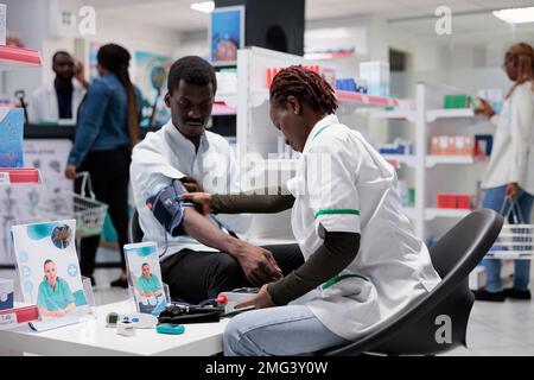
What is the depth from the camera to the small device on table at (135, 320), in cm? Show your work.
Opposite edges: (105, 318), (157, 321)
Real size across the line of sight ≈ 14.0 cm
Size in the image = √((157 - 105)² + (321 - 318)²) = 52 px
Focal length ≈ 720 px
Depth = focal length × real size / size in the image = 720 × 14.0 / 52 = 193.8 cm
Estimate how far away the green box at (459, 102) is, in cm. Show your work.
Opposite edges: (443, 101), (472, 100)
Real size across the line of sight ≈ 23.3 cm
Size in the image = √((472 - 443)² + (101 - 100)²) = 29 px
Depth = focal length × real size / size in the image = 720 × 23.3 / 29 = 578.5 cm
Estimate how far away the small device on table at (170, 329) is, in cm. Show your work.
Opposite edges: (155, 327), (185, 330)
Real size across the line of sight ≈ 7.6 cm
Size in the image = √((185 - 155)² + (330 - 327)²) = 30 px
Depth = focal length × real size / size in the image = 720 × 7.6 / 30 = 182.4 cm
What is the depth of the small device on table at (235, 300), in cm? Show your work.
Opposite edges: (216, 300), (258, 289)
Real size across the line of sight ≈ 12.3 cm
Size in the image = √((258 - 216)² + (300 - 289)²) = 43 px
Depth = focal length × real size / size in the image = 720 × 12.3 / 43 = 206.0 cm
